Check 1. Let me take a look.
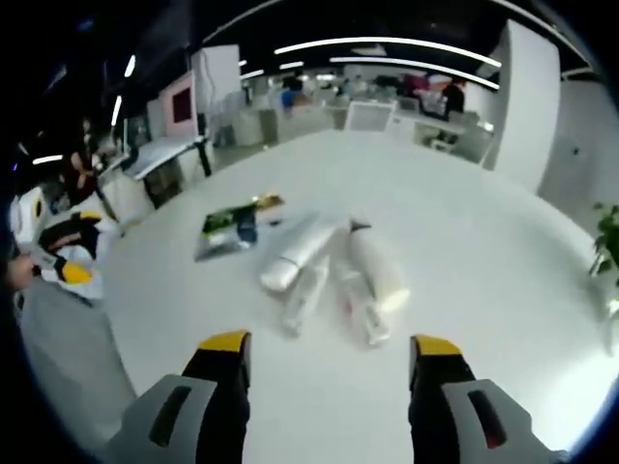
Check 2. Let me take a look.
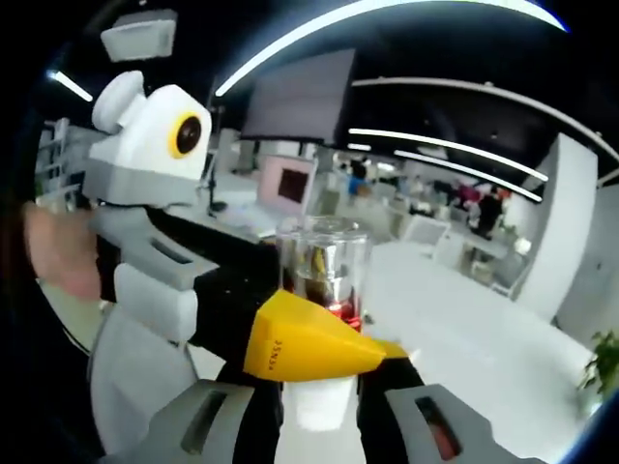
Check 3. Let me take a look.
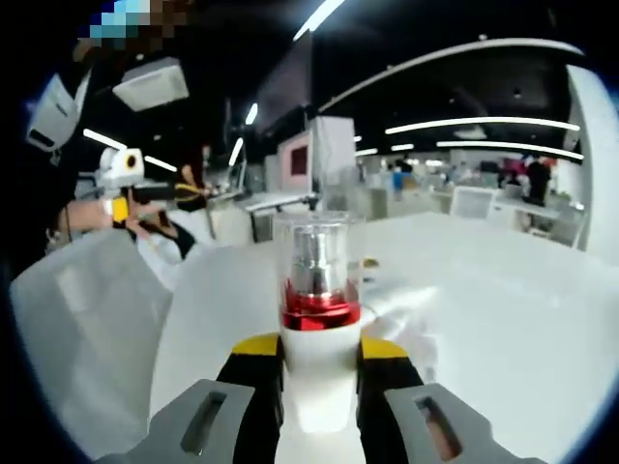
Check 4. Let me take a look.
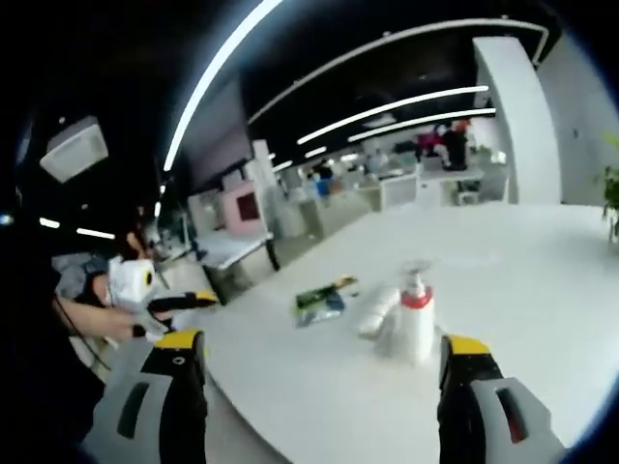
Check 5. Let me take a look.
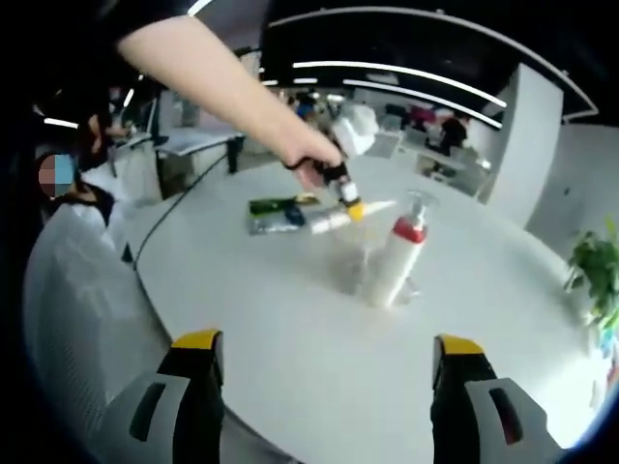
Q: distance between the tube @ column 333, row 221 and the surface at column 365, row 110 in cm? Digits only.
19.8
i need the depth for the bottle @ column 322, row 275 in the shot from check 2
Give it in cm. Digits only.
7.4
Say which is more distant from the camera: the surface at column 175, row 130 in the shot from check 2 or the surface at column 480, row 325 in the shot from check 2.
surface at column 480, row 325 in the shot from check 2
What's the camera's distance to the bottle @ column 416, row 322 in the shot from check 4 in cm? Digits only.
23.1
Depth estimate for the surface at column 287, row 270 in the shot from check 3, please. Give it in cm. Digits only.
8.5
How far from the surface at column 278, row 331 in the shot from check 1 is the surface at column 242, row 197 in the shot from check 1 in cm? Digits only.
34.9
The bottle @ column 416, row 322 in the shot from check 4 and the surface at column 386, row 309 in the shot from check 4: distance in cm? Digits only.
14.9
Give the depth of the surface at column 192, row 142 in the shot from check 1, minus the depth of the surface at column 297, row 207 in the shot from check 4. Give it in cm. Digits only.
-332.5
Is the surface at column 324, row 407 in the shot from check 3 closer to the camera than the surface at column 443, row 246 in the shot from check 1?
yes
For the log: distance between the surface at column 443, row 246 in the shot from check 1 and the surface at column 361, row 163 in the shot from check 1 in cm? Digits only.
38.5
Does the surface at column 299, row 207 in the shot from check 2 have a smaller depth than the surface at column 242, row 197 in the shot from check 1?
no
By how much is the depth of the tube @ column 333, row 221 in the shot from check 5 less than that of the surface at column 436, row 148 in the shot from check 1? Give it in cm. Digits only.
135.4
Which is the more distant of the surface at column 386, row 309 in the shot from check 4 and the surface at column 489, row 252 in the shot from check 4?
surface at column 489, row 252 in the shot from check 4
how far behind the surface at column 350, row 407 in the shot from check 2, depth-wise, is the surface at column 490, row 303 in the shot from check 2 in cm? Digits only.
40.6
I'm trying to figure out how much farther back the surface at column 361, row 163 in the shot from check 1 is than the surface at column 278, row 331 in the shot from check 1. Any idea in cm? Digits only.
37.3
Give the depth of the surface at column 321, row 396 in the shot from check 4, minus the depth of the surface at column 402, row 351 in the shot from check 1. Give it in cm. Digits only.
5.5
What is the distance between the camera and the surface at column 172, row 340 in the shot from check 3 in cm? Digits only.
21.5
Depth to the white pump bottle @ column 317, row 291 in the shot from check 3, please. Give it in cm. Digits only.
8.2
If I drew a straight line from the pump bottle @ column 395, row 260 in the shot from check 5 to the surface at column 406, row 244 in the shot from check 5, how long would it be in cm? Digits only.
2.6
